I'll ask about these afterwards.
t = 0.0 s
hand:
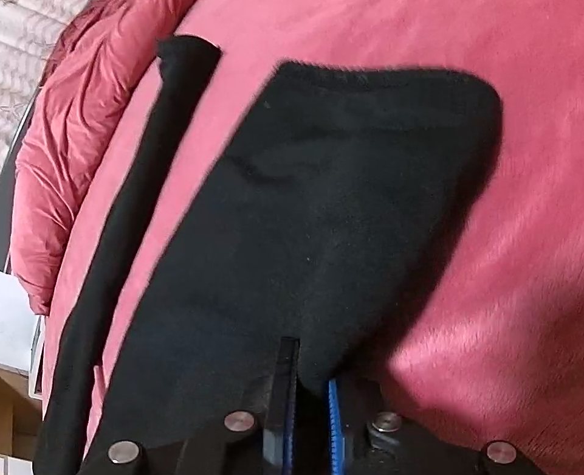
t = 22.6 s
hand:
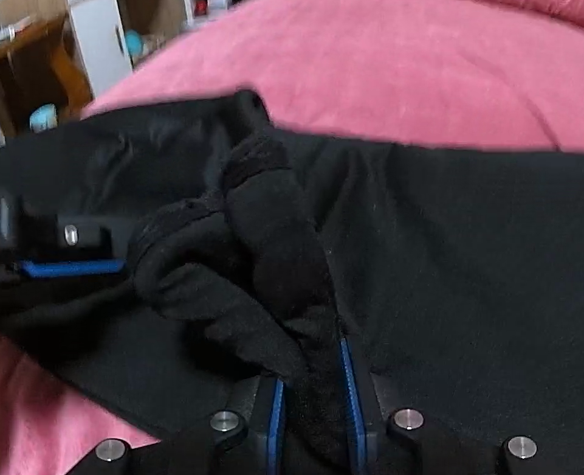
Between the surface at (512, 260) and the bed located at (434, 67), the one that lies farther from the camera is the bed located at (434, 67).
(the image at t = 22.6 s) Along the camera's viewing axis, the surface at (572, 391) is 11.5 centimetres out.
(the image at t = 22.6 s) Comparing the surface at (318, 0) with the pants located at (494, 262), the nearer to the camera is the pants located at (494, 262).
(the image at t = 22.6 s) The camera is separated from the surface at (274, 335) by 11.5 centimetres.
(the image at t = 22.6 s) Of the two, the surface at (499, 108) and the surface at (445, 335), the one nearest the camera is the surface at (445, 335).
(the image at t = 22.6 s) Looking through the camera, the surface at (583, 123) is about 29.6 centimetres away.
